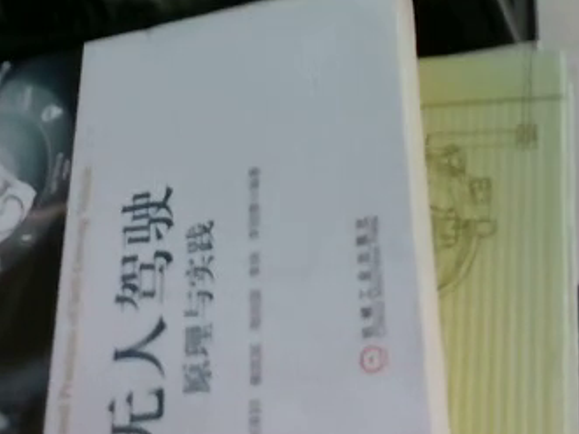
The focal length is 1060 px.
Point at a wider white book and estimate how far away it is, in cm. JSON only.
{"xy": [135, 259], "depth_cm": 29.4}
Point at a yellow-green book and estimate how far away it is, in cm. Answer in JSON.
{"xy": [495, 107], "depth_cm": 29.3}
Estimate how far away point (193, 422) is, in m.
0.265
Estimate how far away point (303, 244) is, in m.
0.274
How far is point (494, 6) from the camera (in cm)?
31.8
